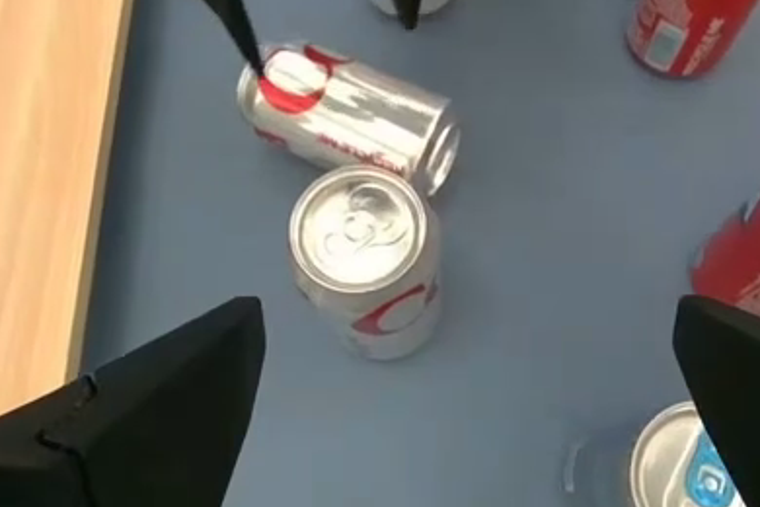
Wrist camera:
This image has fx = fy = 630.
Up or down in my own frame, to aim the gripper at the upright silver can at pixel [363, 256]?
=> Down.
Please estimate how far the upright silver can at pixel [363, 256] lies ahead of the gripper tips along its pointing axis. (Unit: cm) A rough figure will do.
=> 13 cm.
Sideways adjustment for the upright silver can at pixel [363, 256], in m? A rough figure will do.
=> Left 0.03 m.
